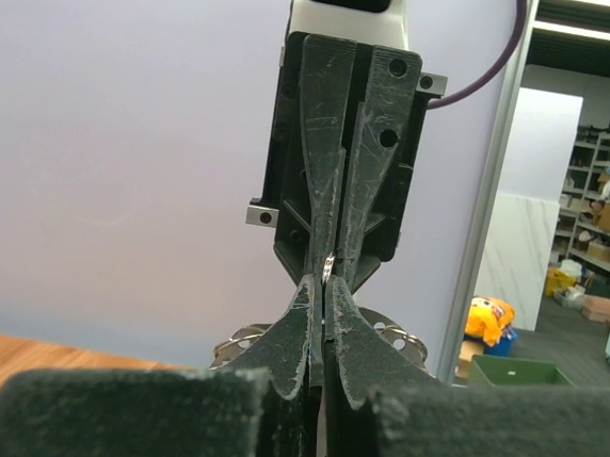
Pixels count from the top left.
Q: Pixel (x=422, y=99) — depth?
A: 22.0 centimeters
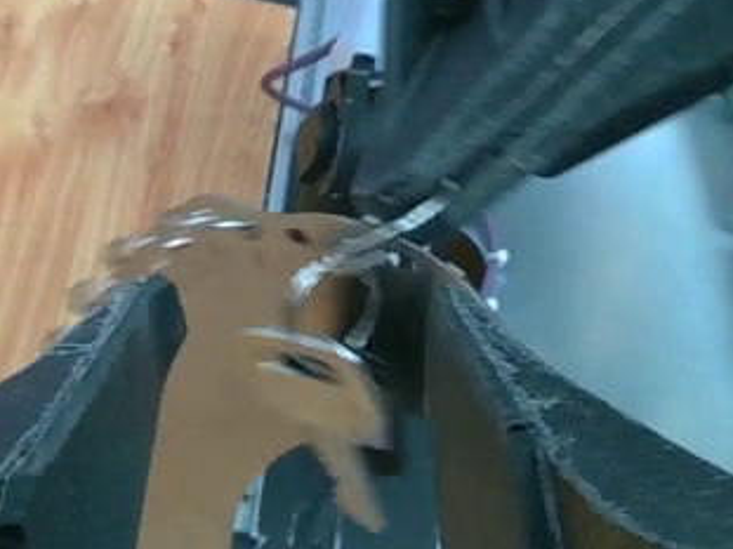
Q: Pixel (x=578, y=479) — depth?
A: 8.4 centimeters
